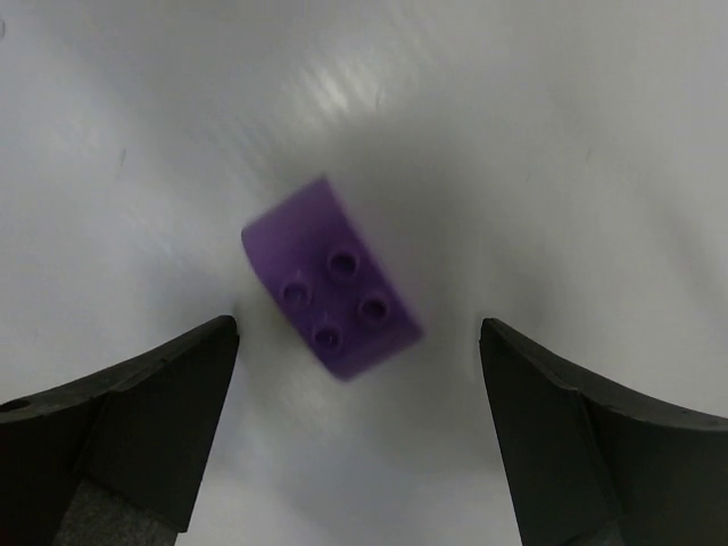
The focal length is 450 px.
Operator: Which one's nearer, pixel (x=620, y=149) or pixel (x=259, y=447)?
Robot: Pixel (x=620, y=149)
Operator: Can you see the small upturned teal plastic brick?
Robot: No
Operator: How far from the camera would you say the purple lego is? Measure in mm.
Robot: 129 millimetres
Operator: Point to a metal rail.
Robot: Not in view
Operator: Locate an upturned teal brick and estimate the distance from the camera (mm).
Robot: Not visible
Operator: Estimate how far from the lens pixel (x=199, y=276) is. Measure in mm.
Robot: 147 millimetres
